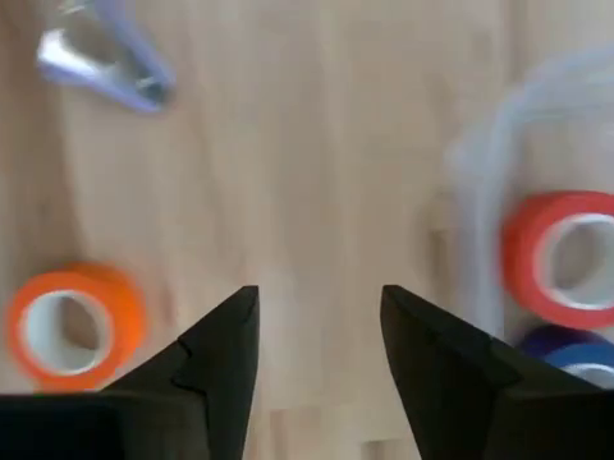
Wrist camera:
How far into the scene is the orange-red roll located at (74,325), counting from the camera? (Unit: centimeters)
21.9cm

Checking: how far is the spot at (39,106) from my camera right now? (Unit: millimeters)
205mm

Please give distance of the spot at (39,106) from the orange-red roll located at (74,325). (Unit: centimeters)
11.8cm

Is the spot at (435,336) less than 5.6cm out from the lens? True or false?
False

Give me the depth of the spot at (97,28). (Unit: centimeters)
20.1cm

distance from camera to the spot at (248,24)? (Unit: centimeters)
20.2cm

